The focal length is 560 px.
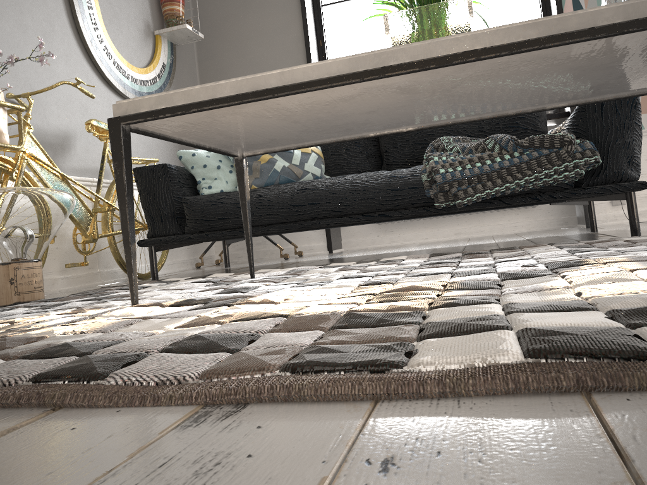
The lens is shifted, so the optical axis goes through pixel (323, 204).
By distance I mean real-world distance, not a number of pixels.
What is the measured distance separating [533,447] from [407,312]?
0.42 meters

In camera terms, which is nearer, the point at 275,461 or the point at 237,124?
the point at 275,461

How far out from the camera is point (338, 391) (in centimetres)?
46

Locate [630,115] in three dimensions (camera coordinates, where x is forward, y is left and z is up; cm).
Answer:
(221, -121, 35)

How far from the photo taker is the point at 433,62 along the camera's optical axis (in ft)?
3.65

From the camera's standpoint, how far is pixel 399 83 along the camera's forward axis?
49.0 inches

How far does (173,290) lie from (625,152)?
1.78 meters

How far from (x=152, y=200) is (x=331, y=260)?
972 mm

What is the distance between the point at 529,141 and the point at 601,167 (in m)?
0.30

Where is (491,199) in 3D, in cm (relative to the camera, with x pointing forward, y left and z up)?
(231, -69, 2)

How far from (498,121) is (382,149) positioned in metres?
0.63

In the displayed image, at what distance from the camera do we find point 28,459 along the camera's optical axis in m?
0.41

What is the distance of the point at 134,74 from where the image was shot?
3620 mm

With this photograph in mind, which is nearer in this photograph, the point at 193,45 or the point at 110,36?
the point at 110,36

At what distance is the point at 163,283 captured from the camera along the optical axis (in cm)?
221

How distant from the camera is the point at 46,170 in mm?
2562

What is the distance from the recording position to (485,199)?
7.62 ft

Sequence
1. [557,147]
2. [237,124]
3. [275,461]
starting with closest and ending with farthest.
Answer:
1. [275,461]
2. [237,124]
3. [557,147]

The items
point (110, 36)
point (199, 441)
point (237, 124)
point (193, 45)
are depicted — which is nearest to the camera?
point (199, 441)

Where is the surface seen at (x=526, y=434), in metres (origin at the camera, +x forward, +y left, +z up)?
(0.35, -0.13, -0.15)

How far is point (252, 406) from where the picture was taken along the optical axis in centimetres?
48

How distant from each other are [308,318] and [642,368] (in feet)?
1.48

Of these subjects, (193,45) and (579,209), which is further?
(193,45)
